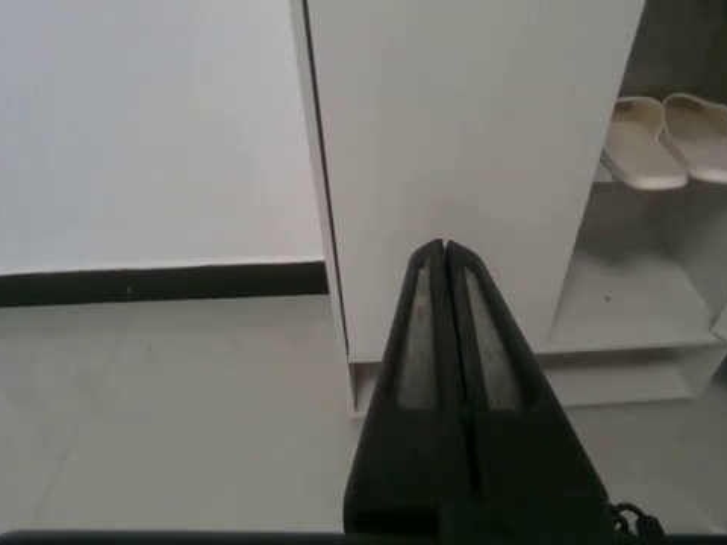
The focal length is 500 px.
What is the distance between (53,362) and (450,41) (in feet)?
2.484

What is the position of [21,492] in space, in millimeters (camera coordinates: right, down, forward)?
(-421, 273, 646)

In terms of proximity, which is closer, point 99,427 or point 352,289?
point 352,289

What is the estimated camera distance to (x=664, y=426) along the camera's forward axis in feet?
2.127

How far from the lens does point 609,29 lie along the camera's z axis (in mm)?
342

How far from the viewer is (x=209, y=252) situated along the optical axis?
814 mm

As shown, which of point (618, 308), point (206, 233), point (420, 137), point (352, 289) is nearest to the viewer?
point (420, 137)

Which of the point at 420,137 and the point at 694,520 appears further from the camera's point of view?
the point at 694,520

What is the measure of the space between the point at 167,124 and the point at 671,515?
2.631 ft

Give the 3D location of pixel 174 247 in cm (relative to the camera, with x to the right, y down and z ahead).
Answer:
(-29.4, -3.9, 80.8)

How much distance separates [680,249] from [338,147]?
55.5 centimetres

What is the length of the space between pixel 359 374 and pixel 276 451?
0.488 ft

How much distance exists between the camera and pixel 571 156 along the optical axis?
410mm

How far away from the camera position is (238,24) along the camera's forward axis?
1.949 feet

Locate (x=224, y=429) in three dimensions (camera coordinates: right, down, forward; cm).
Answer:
(-18.7, 21.3, 69.0)

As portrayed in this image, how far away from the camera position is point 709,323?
1.965ft

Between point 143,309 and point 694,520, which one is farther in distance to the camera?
point 143,309

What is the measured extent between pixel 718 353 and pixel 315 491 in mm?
538

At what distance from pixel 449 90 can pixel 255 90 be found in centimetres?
35.4

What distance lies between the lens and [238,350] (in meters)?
0.785

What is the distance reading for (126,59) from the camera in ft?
2.050

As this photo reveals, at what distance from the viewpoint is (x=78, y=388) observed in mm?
758

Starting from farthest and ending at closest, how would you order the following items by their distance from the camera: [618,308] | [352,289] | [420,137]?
[618,308] → [352,289] → [420,137]
